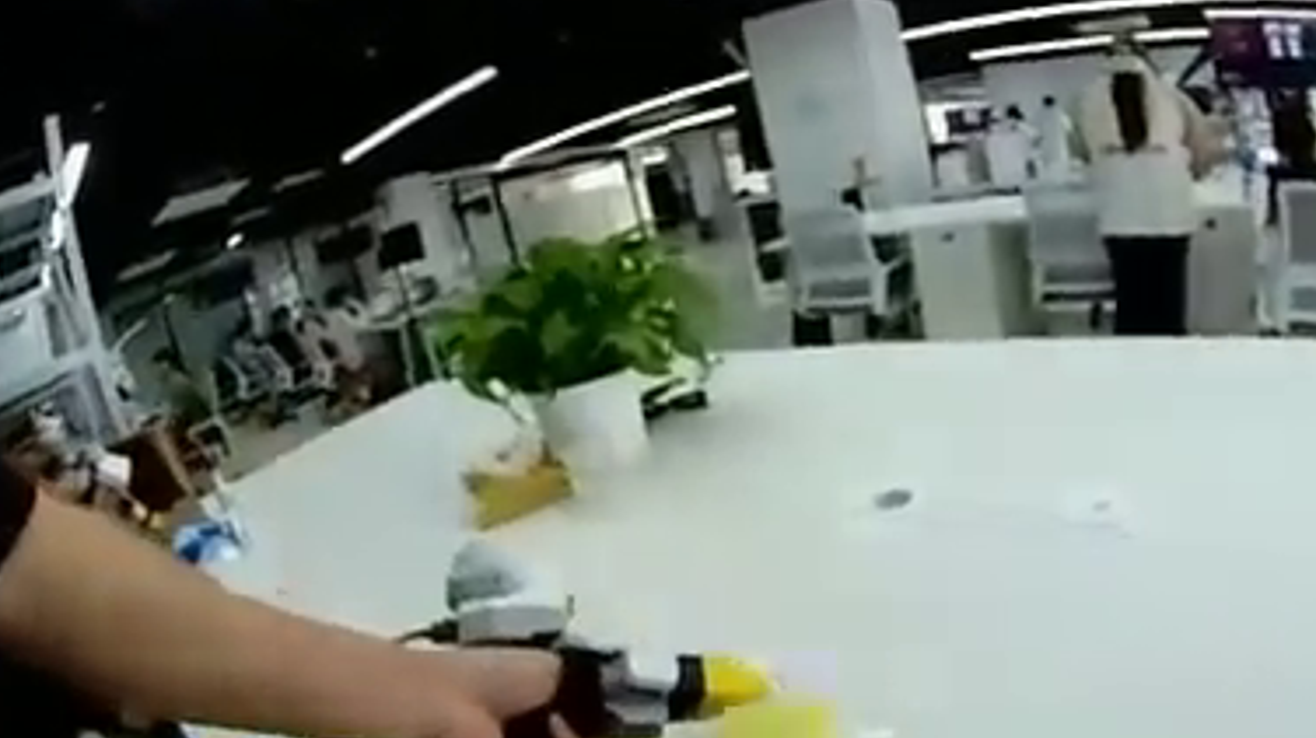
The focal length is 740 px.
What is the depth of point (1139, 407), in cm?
79.0
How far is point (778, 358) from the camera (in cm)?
134.3
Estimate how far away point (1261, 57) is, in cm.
217.0
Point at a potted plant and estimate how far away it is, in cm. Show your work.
Location: (579, 323)
Edge pixels: (527, 401), (670, 258)
Size in pixels = sqrt((670 - 527)^2 + (401 - 258)^2) = 202 px
Actual size ≈ 26.6 cm
Distance from the camera = focal length * actual size / size in pixels = 740 * 26.6 / 202 = 97.4 cm
